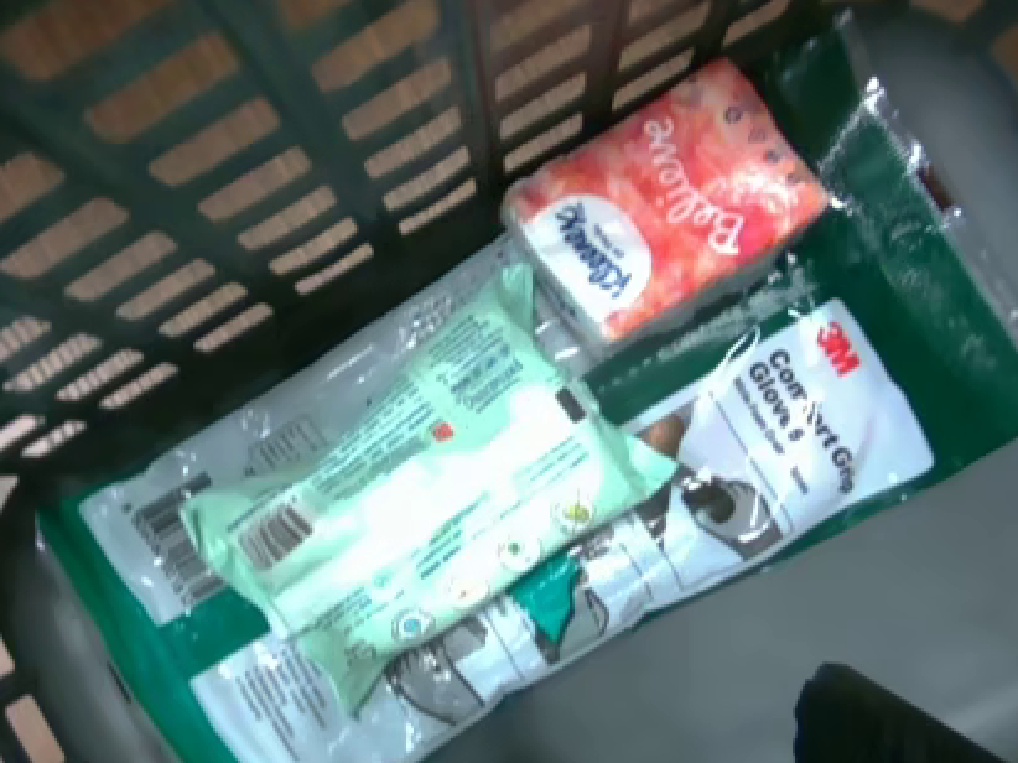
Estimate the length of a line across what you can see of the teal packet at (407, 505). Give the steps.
Actual size: about 11.8 cm
Endpoints: (263, 612), (576, 382)
Size in pixels = sqrt((576 - 263)^2 + (612 - 382)^2) = 388 px
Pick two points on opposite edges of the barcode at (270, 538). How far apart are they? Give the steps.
Actual size: about 2.2 cm
Endpoints: (247, 556), (304, 513)
Size in pixels = sqrt((304 - 247)^2 + (556 - 513)^2) = 71 px
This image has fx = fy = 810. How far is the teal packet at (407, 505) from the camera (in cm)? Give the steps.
Depth = focal length * actual size / size in pixels = 810 * 11.8 / 388 = 24.6 cm
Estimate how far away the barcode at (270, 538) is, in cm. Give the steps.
Depth = focal length * actual size / size in pixels = 810 * 2.2 / 71 = 25.1 cm
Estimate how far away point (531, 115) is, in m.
0.210
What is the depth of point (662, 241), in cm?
21.7
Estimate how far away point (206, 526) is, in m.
0.244
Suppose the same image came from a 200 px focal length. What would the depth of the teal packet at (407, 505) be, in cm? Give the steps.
Depth = focal length * actual size / size in pixels = 200 * 11.8 / 388 = 6.1 cm
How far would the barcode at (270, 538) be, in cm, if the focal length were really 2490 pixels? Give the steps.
Depth = focal length * actual size / size in pixels = 2490 * 2.2 / 71 = 77.2 cm
